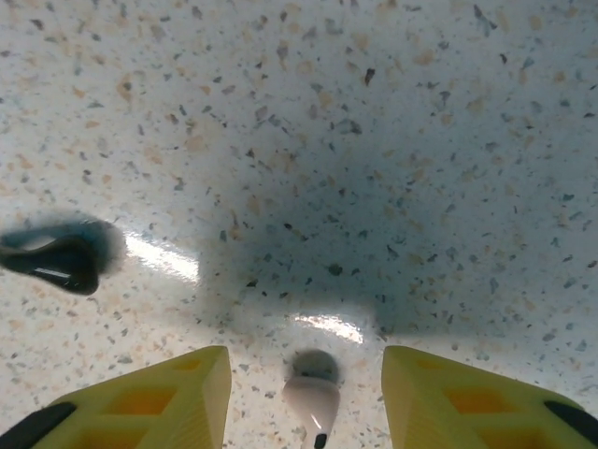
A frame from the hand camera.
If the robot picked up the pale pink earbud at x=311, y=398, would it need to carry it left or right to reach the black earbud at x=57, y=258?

left

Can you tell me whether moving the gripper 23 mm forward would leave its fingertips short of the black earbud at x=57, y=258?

No

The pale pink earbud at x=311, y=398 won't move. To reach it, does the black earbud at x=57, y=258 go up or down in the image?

down

